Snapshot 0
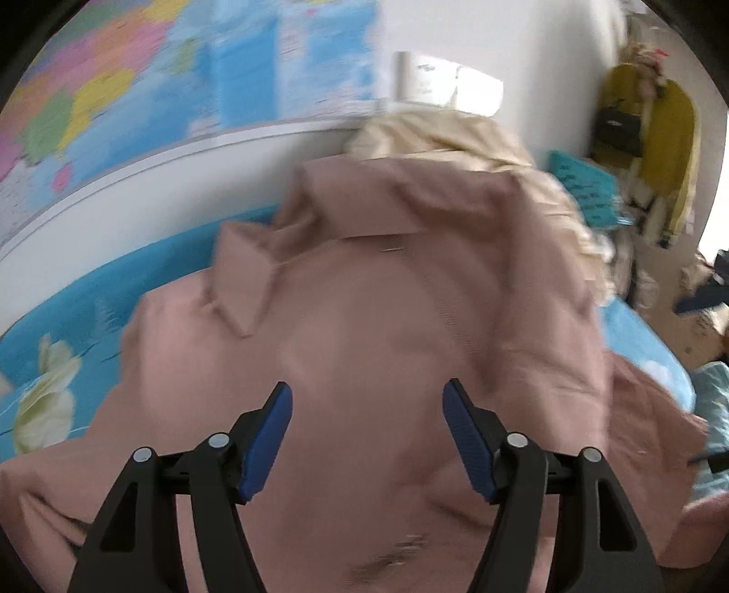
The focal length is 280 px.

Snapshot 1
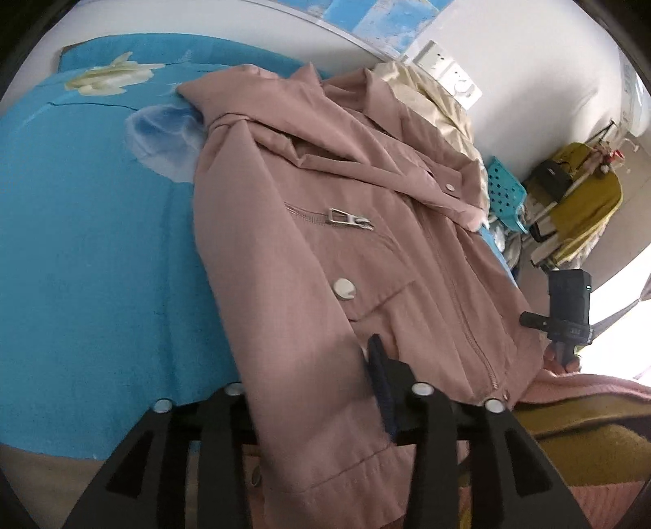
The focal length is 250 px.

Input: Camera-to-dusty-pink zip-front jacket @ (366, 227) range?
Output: Roughly 199 millimetres from the viewpoint.
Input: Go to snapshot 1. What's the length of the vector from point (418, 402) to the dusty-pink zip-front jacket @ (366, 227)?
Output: Approximately 152 millimetres.
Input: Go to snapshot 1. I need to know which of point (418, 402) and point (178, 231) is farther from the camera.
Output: Point (178, 231) is deeper.
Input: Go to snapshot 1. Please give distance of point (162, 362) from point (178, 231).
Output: Roughly 74 millimetres in a straight line.
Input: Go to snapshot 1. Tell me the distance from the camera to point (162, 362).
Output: Maybe 94 millimetres.
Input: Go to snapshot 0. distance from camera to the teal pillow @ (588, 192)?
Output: The teal pillow @ (588, 192) sits about 535 millimetres away.
